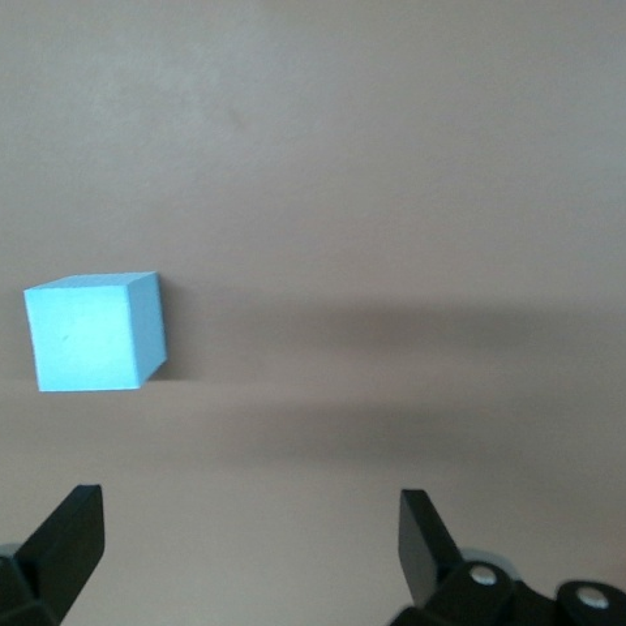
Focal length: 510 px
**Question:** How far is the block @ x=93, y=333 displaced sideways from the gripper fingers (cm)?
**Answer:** 9.7 to the left

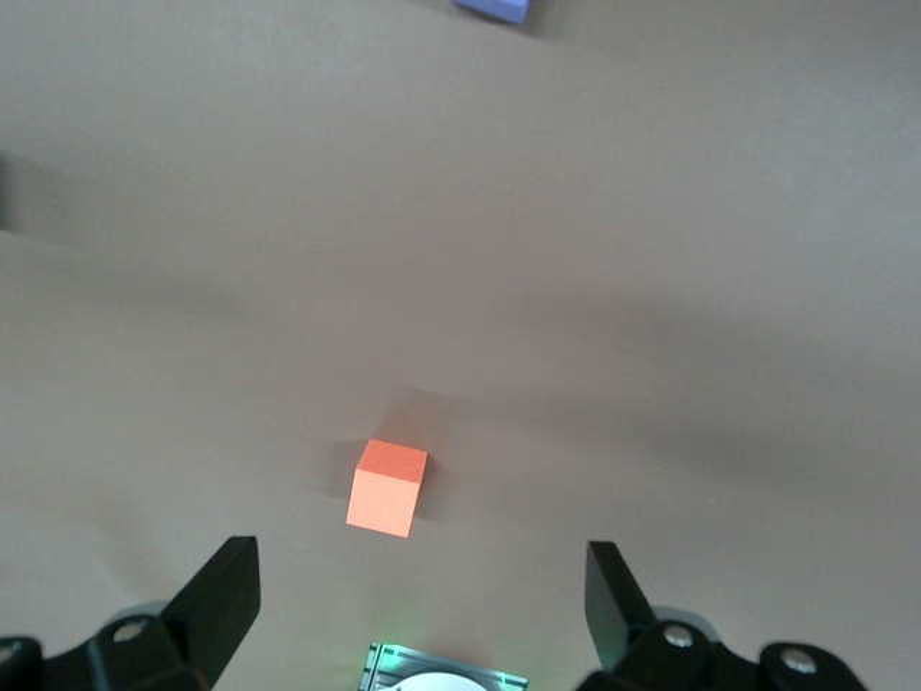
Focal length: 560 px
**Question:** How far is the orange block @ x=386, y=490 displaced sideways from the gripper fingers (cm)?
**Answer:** 5.8 to the left

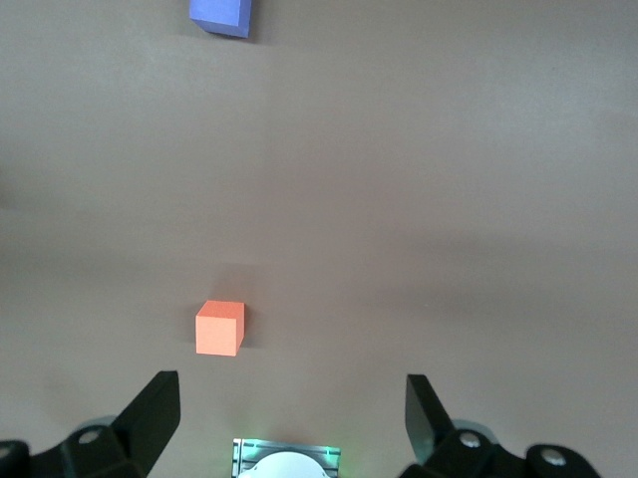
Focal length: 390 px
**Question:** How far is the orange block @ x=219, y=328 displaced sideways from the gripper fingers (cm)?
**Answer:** 13.6 to the left

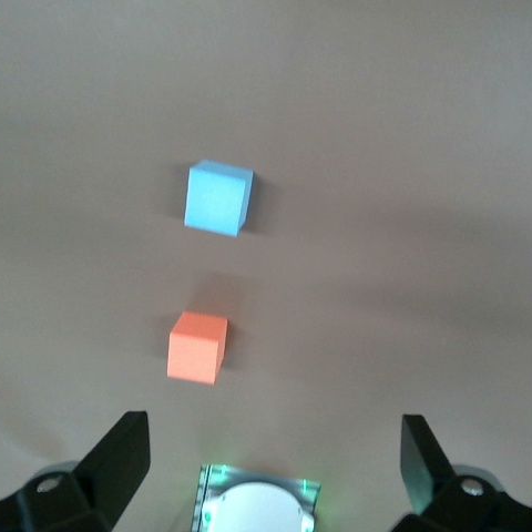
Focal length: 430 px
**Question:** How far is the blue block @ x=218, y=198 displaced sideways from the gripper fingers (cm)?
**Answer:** 8.0 to the left

